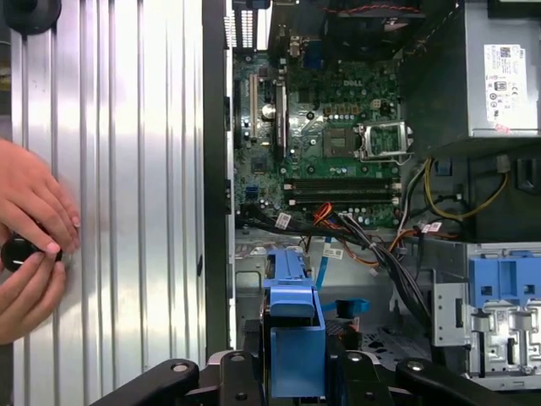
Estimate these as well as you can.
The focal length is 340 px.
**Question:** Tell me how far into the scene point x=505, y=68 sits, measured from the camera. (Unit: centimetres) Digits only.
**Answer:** 33.4

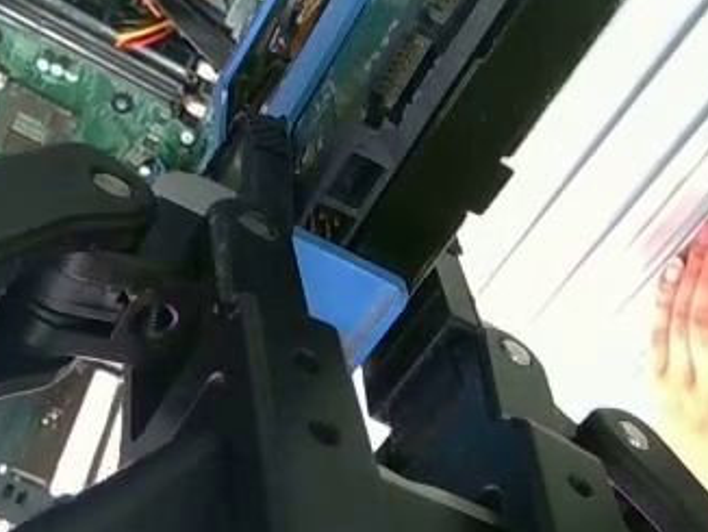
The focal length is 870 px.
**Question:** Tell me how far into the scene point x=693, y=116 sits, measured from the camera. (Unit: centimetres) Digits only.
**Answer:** 48.2

